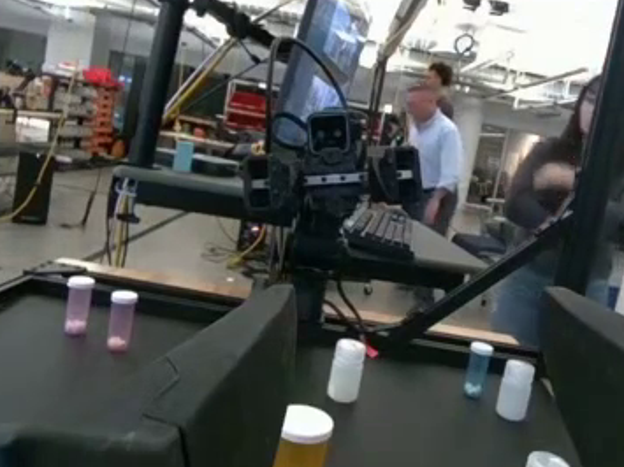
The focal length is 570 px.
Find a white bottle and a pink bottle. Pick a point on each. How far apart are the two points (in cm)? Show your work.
White bottle: at (347, 373), depth ≈ 51.4 cm
Pink bottle: at (123, 301), depth ≈ 56.3 cm
Difference in the image plane ≈ 23.1 cm
Depth difference = 56.3 - 51.4 = 4.9 cm
Straight-line distance = √(difference in the image plane² + depth difference²) = √(23.1² + 4.9²) = 23.6 cm
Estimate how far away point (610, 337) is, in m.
0.082
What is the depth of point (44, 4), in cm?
448.6
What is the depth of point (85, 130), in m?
4.296
